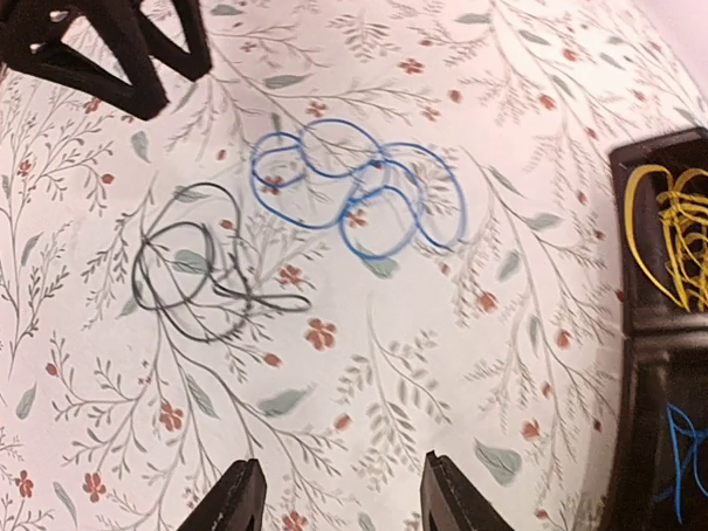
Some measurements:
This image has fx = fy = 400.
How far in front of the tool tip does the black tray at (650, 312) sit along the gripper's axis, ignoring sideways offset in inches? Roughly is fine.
3 inches.
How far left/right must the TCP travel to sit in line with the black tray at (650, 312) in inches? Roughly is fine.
7 inches to the right.
